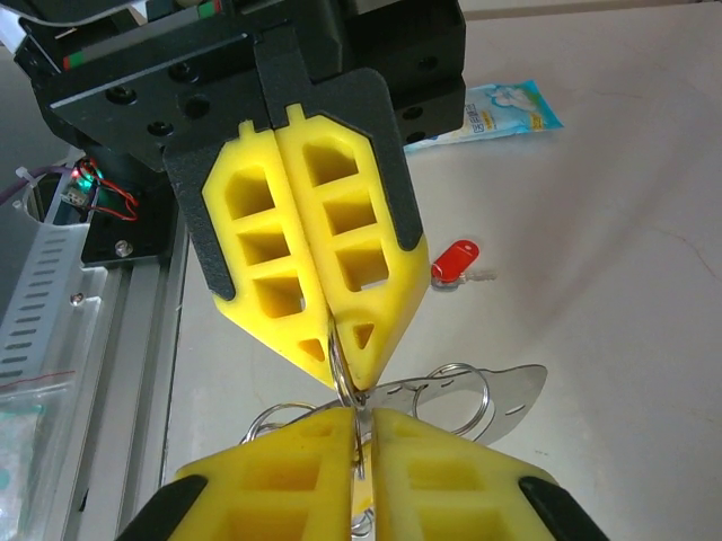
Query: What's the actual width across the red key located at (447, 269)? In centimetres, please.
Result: 2.2 cm
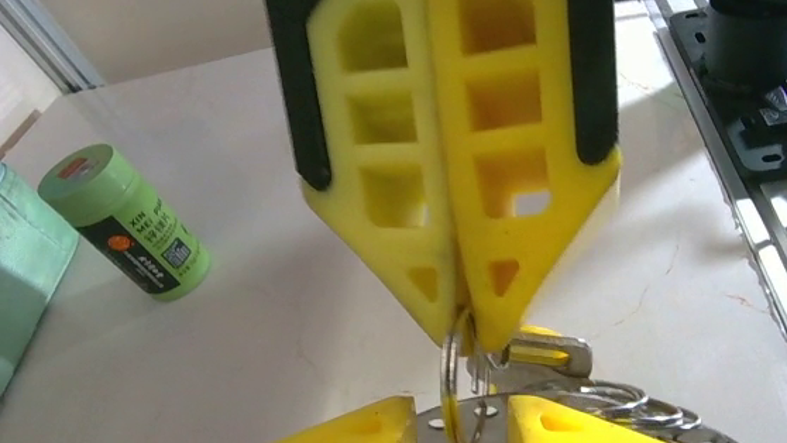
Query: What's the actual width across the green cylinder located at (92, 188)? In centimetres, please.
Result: 4.8 cm
